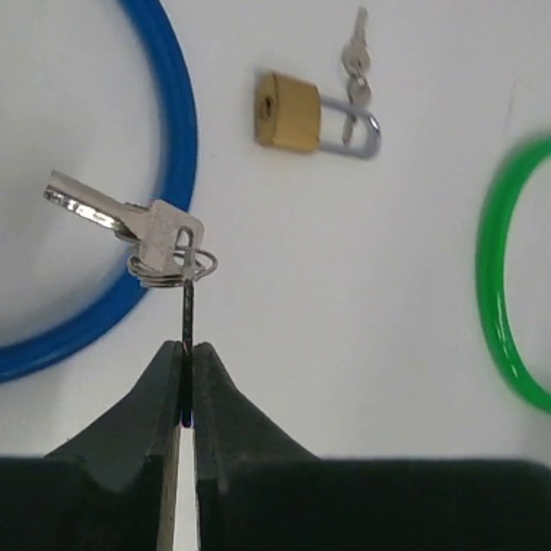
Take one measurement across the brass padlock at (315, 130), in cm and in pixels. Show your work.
Real size ≈ 2.5 cm
Edges: (311, 152), (322, 95)
Apparent size = √((322 - 311)² + (152 - 95)²) = 58 px
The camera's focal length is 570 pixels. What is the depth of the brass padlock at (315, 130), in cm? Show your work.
Depth = focal length × real size / apparent size = 570 × 2.5 / 58 = 24.6 cm
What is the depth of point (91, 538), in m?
0.044
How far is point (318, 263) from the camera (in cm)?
25.8
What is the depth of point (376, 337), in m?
0.278
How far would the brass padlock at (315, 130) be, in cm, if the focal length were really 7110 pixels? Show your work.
Depth = focal length × real size / apparent size = 7110 × 2.5 / 58 = 306.5 cm
